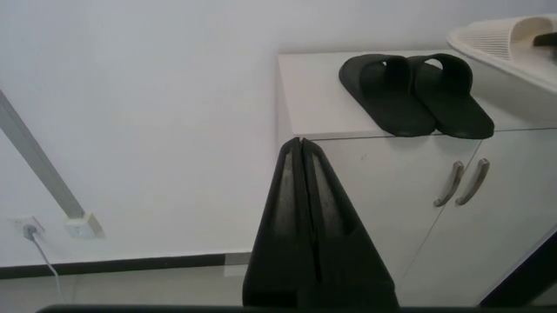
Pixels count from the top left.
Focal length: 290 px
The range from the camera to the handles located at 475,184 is 34.4cm.
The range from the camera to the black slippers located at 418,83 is 34.2cm.
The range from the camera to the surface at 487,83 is 37.9cm.
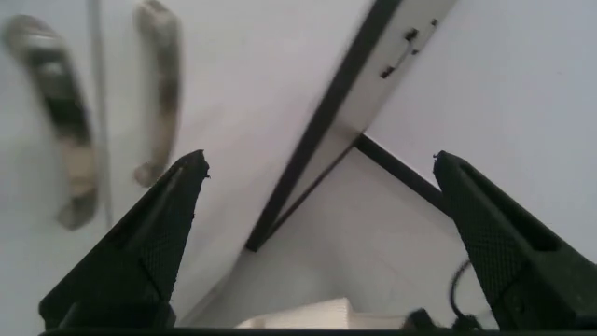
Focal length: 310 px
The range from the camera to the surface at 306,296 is 77.1cm.
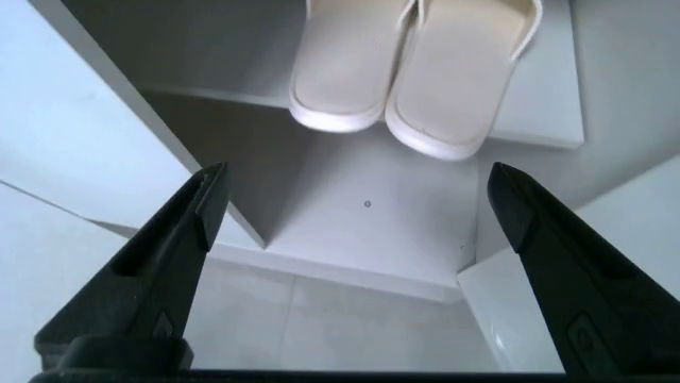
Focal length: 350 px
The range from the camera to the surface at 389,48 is 22.3cm.
